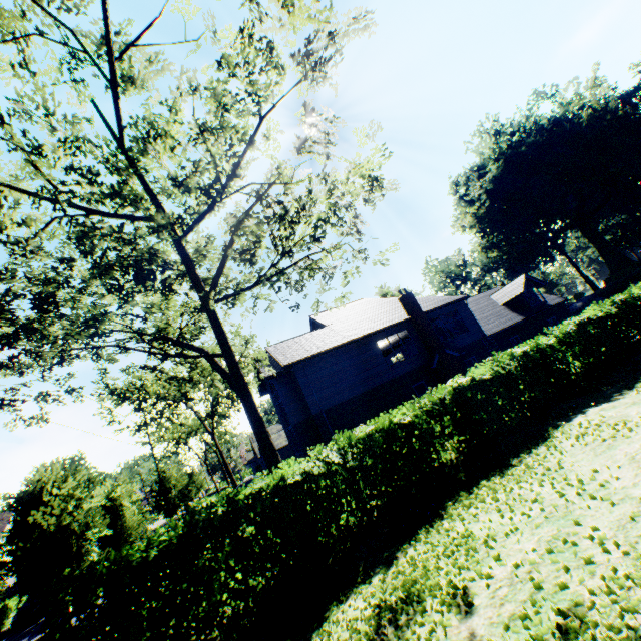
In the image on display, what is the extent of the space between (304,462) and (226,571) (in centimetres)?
338

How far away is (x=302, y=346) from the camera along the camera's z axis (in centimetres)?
2205

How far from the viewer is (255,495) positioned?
8172 mm

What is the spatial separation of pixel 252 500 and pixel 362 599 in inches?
132

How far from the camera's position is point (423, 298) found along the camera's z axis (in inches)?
1059

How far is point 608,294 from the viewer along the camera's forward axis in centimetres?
3603

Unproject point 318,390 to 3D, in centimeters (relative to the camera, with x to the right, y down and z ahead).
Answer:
(-9, 434, 1998)

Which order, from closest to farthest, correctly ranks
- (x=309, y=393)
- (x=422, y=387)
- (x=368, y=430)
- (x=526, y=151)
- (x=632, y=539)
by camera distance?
(x=632, y=539) < (x=368, y=430) < (x=309, y=393) < (x=422, y=387) < (x=526, y=151)

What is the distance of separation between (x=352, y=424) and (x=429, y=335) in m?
8.60

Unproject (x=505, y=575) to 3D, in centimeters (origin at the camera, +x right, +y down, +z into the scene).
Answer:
(273, 376, 473)

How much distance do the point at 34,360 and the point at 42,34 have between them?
11.5 meters

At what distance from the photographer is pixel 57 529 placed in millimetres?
12188

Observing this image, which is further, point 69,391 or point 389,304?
point 389,304

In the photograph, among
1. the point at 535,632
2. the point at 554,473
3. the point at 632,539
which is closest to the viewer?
the point at 535,632

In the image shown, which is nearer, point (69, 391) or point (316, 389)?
point (69, 391)

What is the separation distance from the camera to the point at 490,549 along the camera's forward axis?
5.46 meters

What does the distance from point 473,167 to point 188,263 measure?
190 feet

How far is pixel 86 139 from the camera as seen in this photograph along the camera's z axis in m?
6.77

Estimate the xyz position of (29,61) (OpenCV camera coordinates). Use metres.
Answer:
(-6.07, -5.41, 6.69)

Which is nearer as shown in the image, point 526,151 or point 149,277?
point 149,277

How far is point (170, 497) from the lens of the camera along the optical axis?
117ft

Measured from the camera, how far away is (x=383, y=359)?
21969 mm

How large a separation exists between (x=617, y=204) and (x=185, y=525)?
65.1 metres
